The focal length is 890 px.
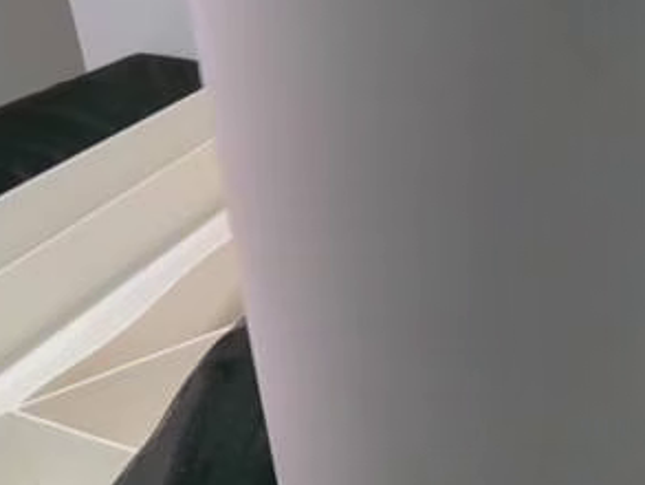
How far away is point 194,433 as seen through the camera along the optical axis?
0.07 m

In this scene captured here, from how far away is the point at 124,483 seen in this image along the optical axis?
68 millimetres

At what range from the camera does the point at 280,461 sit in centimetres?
5.9

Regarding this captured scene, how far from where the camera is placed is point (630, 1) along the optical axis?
43 mm

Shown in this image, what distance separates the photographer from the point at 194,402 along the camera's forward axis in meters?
0.07
